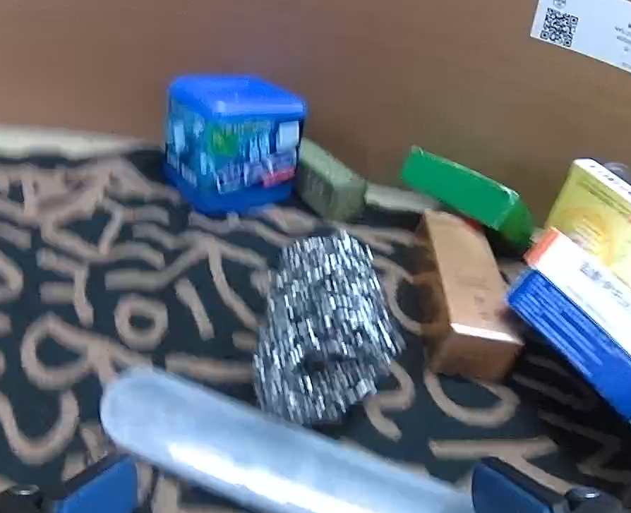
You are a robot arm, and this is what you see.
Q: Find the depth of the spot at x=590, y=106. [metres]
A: 0.264
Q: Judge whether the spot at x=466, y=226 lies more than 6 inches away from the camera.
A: Yes
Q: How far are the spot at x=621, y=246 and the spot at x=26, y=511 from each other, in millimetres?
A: 253
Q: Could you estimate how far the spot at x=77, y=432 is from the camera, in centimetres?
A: 14.9
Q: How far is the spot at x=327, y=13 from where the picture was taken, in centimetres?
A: 25.9
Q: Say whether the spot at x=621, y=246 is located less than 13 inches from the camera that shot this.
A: Yes
